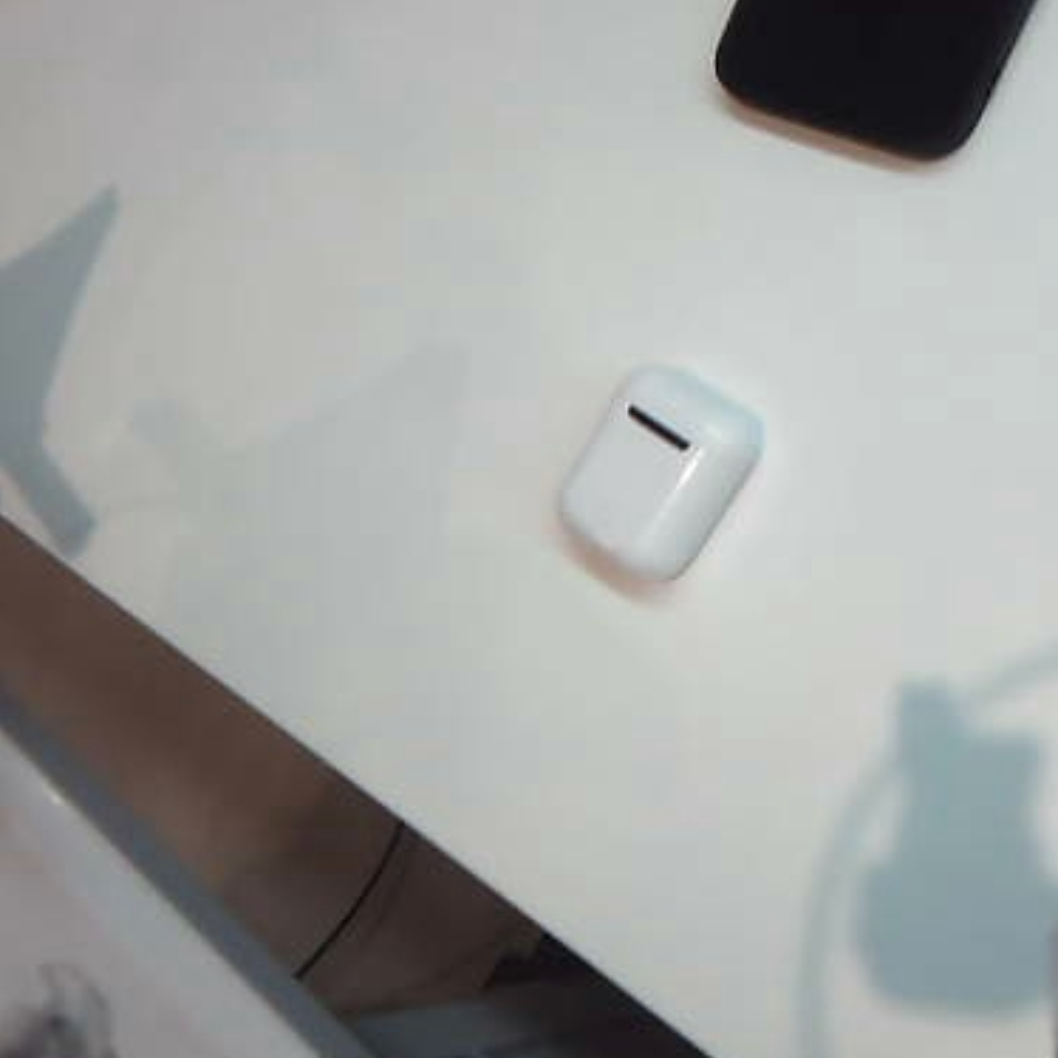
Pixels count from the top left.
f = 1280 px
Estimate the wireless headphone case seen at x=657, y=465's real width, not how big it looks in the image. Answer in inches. 1.7 in
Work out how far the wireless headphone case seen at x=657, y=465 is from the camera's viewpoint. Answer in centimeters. 34.8 cm
